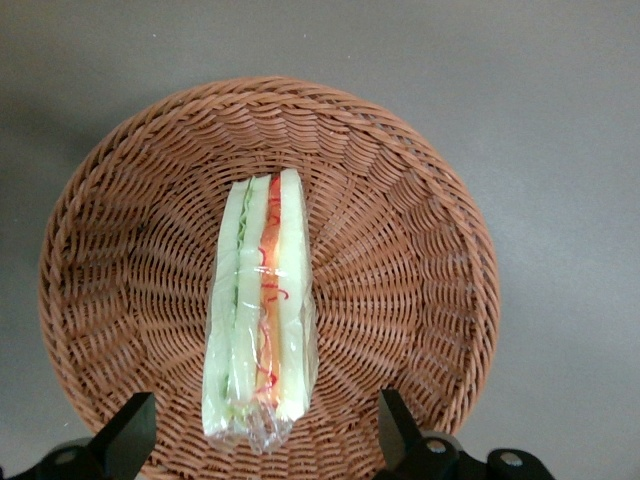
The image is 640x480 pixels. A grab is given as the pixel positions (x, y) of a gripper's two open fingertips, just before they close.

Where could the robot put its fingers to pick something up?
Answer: [[192, 387], [336, 360]]

